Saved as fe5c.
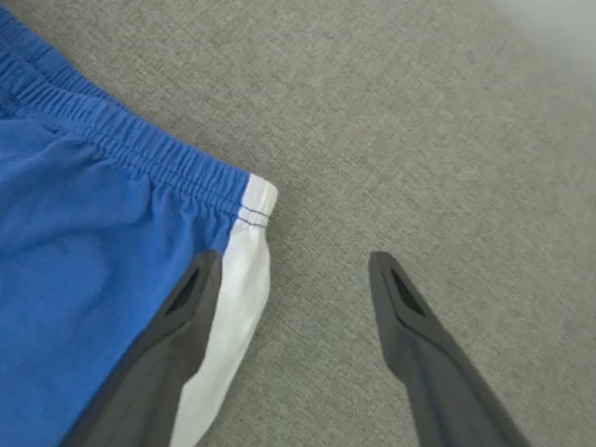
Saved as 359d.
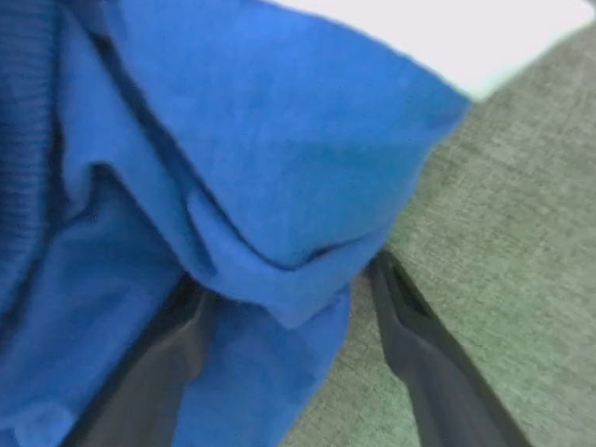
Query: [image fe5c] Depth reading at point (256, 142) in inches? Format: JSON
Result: {"answer_in": 6.9}
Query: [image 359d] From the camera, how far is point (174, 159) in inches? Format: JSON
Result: {"answer_in": 2.8}
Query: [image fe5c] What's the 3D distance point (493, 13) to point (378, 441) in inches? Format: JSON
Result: {"answer_in": 9.4}
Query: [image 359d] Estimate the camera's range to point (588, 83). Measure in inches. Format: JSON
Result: {"answer_in": 3.1}
